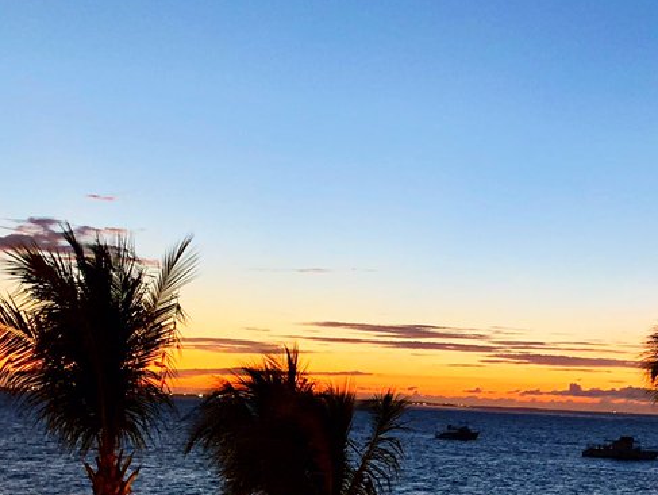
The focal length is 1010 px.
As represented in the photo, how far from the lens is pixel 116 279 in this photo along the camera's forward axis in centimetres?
1118

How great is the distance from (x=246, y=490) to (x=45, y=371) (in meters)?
3.91

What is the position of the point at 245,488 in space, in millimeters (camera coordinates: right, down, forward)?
(-1134, 3320, 13987)

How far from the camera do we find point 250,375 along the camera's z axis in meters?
14.5

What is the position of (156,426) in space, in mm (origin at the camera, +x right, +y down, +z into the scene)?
(-1836, 1958, 11251)

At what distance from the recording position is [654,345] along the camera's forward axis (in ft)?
41.5

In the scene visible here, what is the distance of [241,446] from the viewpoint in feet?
45.8

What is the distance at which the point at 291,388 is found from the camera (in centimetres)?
1419

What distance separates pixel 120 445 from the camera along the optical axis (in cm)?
1122

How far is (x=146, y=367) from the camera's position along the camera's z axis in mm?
11253

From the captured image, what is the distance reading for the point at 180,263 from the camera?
11281mm

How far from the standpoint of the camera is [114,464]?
10.9m

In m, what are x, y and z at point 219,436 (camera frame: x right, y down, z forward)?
(-1.50, 2.64, 14.34)

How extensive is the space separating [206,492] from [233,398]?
215 ft
